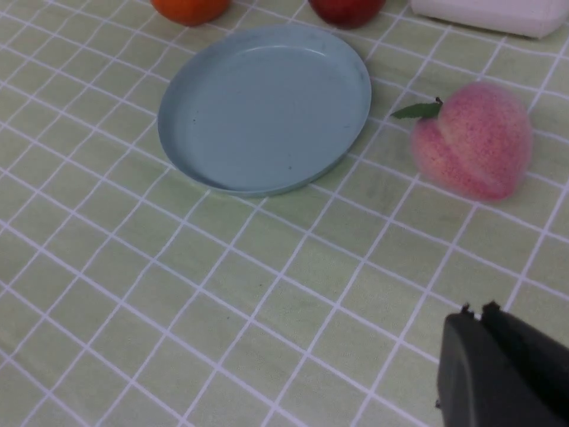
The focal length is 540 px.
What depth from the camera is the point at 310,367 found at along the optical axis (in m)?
0.355

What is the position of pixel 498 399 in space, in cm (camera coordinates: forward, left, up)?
(8.2, -3.2, -2.8)

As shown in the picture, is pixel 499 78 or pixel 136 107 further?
pixel 136 107

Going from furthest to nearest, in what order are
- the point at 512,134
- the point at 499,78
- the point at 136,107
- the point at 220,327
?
the point at 136,107 > the point at 499,78 > the point at 220,327 > the point at 512,134

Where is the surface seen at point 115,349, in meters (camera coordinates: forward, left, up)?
(0.386, 0.123, -0.099)

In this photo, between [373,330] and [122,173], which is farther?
[122,173]

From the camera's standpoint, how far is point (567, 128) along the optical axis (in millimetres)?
416

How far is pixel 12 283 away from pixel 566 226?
420 millimetres

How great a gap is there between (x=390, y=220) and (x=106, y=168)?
0.254 m

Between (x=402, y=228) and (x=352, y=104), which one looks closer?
(x=402, y=228)

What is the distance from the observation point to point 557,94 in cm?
43.3

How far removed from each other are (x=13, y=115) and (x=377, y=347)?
424 mm

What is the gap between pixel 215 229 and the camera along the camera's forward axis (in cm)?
42.4

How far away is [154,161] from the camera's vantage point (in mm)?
472

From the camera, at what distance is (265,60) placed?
50.4 centimetres

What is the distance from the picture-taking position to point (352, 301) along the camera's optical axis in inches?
14.72

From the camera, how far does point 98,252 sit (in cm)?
43.2

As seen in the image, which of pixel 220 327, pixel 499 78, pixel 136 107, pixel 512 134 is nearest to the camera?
pixel 512 134

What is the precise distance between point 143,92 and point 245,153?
0.140 metres

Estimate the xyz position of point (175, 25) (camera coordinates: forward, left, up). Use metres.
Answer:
(0.562, 0.113, 0.196)

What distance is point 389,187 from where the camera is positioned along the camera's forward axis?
0.416m

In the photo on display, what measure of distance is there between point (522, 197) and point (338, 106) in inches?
6.40

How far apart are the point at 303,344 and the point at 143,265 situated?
5.67 inches
